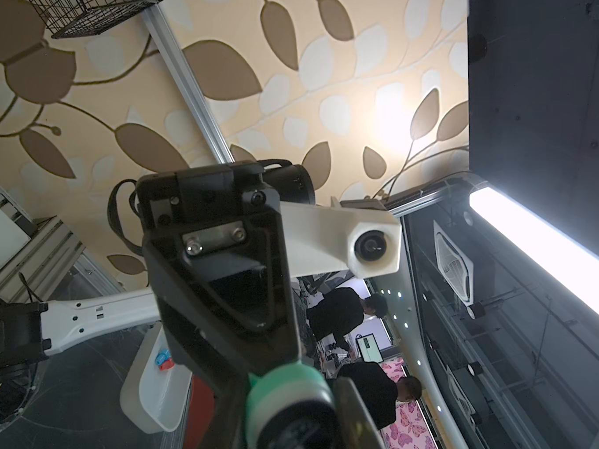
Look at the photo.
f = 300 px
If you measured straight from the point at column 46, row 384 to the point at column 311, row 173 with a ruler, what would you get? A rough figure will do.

Around 24 inches, point to point.

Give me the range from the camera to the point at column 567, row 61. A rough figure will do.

That's 94 inches.

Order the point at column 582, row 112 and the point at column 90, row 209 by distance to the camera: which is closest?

The point at column 90, row 209 is in front.

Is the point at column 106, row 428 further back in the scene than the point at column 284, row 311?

yes

